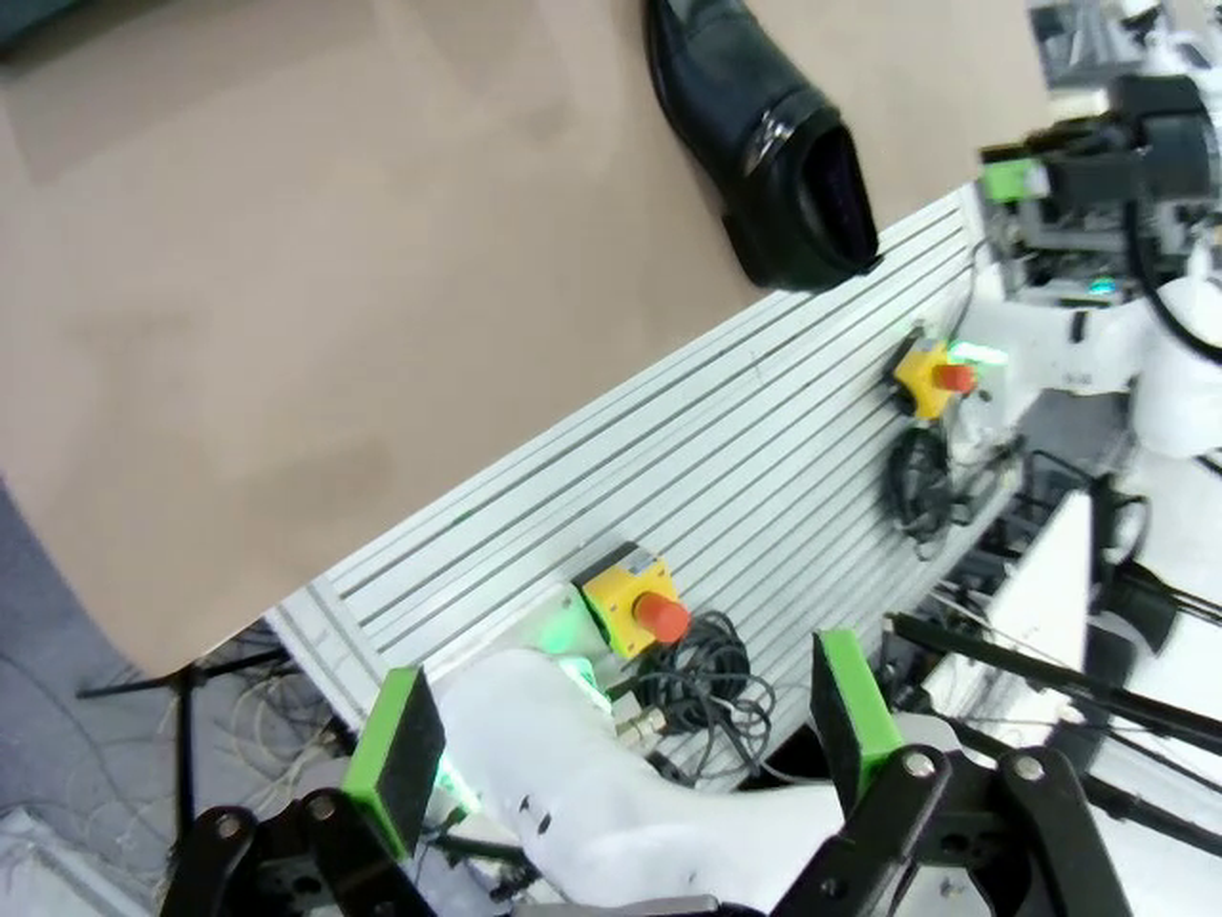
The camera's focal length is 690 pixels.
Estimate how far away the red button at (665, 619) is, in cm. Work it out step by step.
Actual span ≈ 5.1 cm
Opposite edges: (642, 595), (682, 636)
Span in pixels = √((682 − 642)² + (636 − 595)²) = 57 px
Depth = focal length × actual span ÷ span in pixels = 690 × 5.1 ÷ 57 = 61.7 cm
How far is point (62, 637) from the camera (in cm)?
99.2
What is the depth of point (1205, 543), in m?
2.298
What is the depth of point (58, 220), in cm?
25.9
